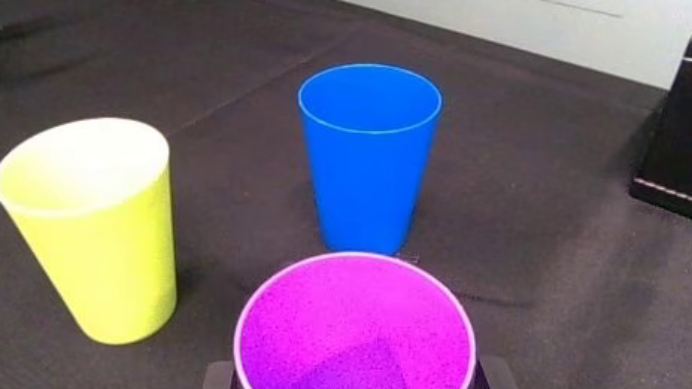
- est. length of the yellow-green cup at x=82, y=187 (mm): 91
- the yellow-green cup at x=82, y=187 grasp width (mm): 53
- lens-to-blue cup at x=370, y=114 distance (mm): 298
